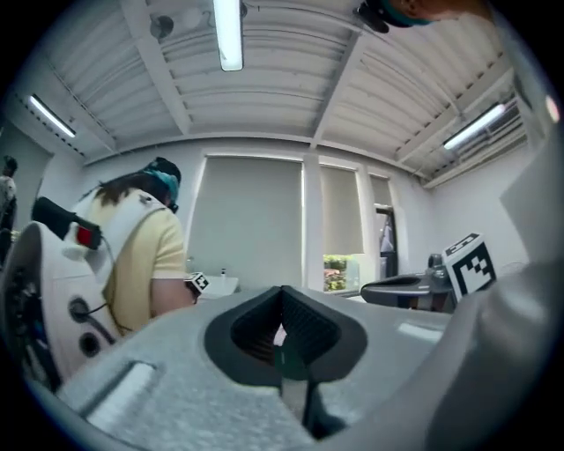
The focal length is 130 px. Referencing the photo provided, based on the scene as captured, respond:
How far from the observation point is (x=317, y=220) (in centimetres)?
167.0

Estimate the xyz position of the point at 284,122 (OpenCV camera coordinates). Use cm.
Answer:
(3.3, -142.5, 164.6)

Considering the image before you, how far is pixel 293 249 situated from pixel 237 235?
0.748m

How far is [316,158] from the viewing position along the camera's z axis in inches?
74.48

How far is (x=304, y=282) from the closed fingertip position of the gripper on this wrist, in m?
1.665

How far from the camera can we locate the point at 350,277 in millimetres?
1954

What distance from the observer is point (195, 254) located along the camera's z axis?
148.9 centimetres

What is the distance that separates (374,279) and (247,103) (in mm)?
2939

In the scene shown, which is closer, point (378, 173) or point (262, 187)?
point (262, 187)

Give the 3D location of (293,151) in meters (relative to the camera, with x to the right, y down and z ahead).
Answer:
(0.164, -1.056, 1.830)

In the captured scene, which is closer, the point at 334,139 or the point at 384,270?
the point at 334,139

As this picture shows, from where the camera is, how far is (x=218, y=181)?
1.751 meters

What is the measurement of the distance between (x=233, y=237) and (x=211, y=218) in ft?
1.250

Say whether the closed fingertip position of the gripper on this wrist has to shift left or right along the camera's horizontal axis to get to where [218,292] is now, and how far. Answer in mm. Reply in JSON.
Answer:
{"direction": "left", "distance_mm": 530}

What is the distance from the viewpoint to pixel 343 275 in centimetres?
194.8

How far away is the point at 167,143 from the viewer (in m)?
1.620

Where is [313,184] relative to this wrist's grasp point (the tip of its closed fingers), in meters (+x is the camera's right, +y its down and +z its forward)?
(0.426, -0.576, 1.667)

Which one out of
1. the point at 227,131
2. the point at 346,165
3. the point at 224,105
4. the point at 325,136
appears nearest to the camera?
the point at 224,105

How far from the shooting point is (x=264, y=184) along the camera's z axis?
6.044 ft

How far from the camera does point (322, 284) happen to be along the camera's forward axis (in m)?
1.504

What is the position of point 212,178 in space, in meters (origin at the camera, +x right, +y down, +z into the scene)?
(-0.998, -0.634, 1.747)

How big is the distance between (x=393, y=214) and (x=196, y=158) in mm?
3545

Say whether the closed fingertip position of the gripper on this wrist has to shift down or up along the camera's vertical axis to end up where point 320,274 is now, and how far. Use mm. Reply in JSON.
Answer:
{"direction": "down", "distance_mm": 586}

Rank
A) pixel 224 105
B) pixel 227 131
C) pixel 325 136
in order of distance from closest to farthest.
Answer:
1. pixel 224 105
2. pixel 227 131
3. pixel 325 136

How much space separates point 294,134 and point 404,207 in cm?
234.5

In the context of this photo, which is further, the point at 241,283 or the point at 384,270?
the point at 384,270

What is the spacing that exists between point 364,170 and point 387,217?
3.585ft
